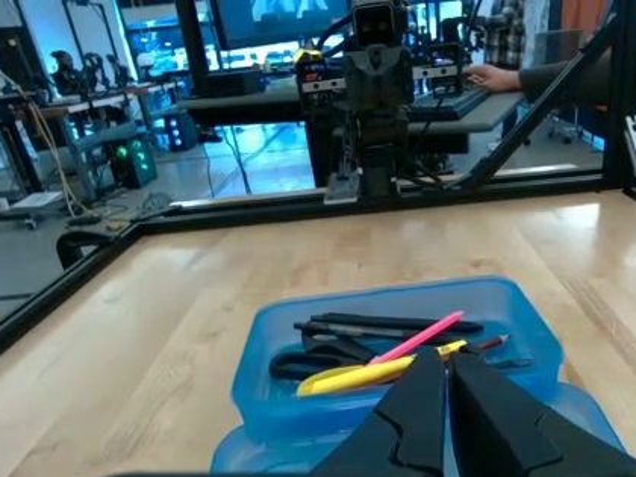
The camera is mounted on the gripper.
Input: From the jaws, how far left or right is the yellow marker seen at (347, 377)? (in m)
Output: My estimate is 0.042 m to the left.
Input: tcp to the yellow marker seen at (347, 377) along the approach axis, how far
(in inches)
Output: Looks like 7.7 in.
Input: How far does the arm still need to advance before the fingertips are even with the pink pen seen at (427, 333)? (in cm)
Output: 25.1 cm more.
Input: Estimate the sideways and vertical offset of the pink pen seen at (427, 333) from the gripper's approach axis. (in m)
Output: You'd move 0.016 m to the right and 0.117 m down.
